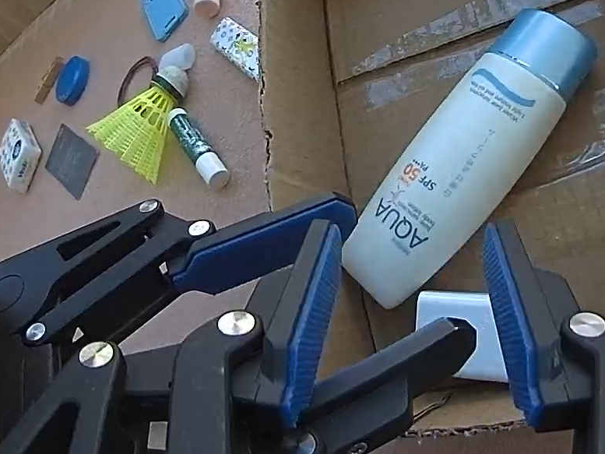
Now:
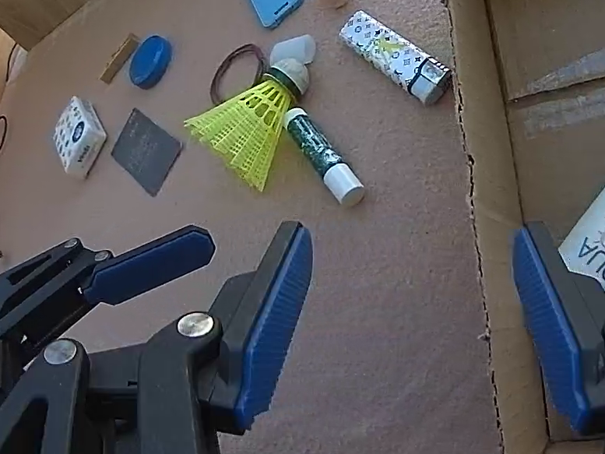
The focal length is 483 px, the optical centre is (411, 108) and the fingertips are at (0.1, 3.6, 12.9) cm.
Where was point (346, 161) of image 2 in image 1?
[214, 150]
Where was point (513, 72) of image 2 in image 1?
[341, 57]
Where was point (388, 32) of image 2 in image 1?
[246, 34]
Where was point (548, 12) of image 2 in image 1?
out of view
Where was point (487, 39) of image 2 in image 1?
[320, 31]
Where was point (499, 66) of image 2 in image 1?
[330, 54]
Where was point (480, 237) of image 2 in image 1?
[271, 198]
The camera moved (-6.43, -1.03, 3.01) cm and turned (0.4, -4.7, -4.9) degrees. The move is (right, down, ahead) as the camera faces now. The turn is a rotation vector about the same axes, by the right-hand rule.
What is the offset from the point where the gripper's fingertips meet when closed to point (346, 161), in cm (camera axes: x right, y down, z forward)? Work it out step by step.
Same point in image 1: (214, 150)
Lens distortion: too large to triangulate
Depth: about 26.1 cm
Right of the camera = (x - centre x) * depth / focal length = (346 - 411) * 26.1 / 483 = -3.5 cm
Down from the camera = (y - centre y) * depth / focal length = (161 - 108) * 26.1 / 483 = 2.9 cm
Offset = (right, down, depth) - fingertips = (-3.5, 2.9, 26.1) - (0.1, 3.6, 12.9) = (-3.6, -0.7, 13.2) cm
If I closed now, would that point be between the fingertips? no
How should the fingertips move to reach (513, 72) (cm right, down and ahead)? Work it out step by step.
Same point in image 1: (341, 57)
Lens distortion: small
Without the rotation = (341, 57) rotated by (-0.4, 4.7, 4.9) degrees = (385, 57)
Parallax in x = 385 - 513 = -128 px
Pixels from centre = 385 - 411 = -26 px
Depth = (focal length * move right - pixels from centre * move ahead) / parallax = (483 * (-6.43) - (-26) * 3.01) / (-128) = (-3105.69 - (-78.26)) / (-128) = -3027.43 / (-128) = 23.7 cm
Right of the camera = (x - centre x) * depth / focal length = (513 - 411) * 23.7 / 483 = 5.0 cm
Down from the camera = (y - centre y) * depth / focal length = (72 - 108) * 23.7 / 483 = -1.8 cm
Offset = (right, down, depth) - fingertips = (5.0, -1.8, 23.7) - (0.1, 3.6, 12.9) = (4.9, -5.4, 10.8) cm
If I closed now, would that point be between the fingertips? no
